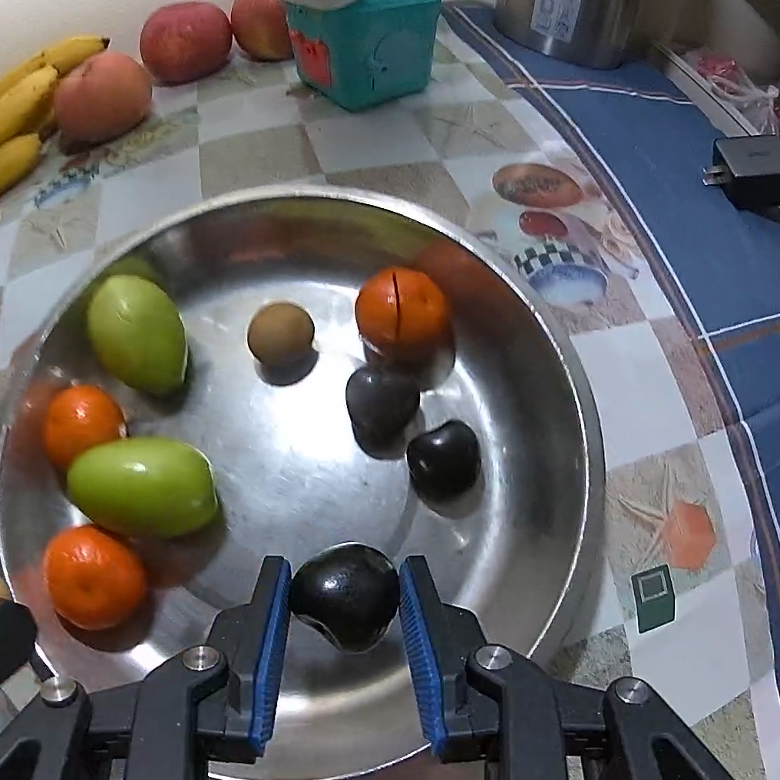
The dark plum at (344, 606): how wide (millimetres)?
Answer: 27 mm
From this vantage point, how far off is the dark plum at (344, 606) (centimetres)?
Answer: 11.2 cm
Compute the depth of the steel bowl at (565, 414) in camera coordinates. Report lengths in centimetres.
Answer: 15.2 cm
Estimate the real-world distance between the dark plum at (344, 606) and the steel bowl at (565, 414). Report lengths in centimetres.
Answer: 10.1 cm
